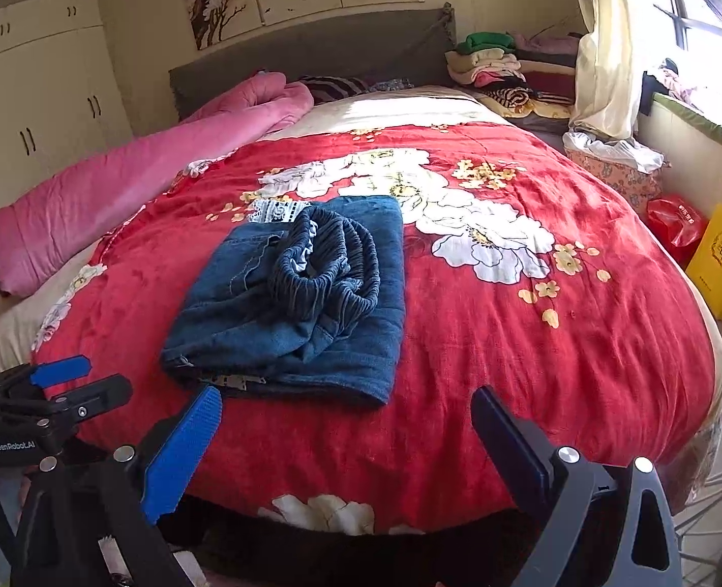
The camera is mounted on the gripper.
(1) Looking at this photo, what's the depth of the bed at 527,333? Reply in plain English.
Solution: Roughly 206 millimeters from the viewpoint.
